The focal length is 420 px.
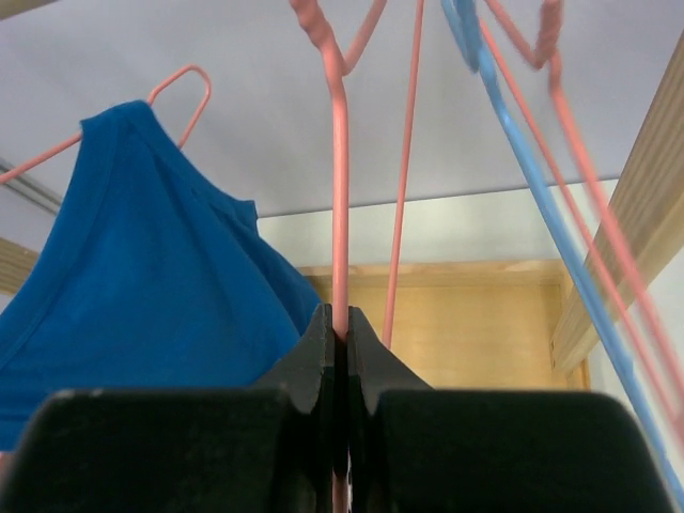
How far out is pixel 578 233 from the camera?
1.942 feet

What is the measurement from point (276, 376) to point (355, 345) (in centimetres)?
2.5

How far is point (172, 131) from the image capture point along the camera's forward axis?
1.974 ft

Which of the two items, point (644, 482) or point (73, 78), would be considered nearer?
point (644, 482)

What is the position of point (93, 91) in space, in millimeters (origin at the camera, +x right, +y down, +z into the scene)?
(-330, -222, 540)

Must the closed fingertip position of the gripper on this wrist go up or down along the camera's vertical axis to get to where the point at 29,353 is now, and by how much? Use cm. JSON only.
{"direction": "down", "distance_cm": 4.3}

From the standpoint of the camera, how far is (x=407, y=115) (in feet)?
1.759

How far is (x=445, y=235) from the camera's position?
66.4 cm

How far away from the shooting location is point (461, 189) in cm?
67.5

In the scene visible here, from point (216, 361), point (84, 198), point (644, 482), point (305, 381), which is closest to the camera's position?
point (644, 482)

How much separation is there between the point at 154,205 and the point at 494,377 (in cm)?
44.8

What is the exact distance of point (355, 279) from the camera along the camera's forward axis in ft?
2.089

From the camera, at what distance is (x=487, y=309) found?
0.583 metres

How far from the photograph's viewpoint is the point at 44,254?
0.929 ft

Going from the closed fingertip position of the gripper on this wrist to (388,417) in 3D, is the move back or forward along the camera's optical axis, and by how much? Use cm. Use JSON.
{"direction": "back", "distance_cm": 11.3}

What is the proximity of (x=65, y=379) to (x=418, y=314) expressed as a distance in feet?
1.437

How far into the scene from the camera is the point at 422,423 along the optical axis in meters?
0.032

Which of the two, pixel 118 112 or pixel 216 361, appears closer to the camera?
pixel 118 112

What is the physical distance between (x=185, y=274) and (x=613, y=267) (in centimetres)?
33.3

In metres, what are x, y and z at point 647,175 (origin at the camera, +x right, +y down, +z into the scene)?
(0.128, -0.036, 0.175)

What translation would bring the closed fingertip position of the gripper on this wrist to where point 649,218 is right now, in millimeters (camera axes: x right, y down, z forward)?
(132, -38, 29)

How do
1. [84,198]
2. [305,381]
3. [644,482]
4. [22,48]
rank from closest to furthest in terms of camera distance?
[644,482], [305,381], [84,198], [22,48]

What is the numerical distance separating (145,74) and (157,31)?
0.232 ft

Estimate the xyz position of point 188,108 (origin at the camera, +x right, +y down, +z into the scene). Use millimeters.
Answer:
(-211, -204, 556)

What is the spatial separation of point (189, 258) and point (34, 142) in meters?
0.474

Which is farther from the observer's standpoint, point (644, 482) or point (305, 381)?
point (305, 381)

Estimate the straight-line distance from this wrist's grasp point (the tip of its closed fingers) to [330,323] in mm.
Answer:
26
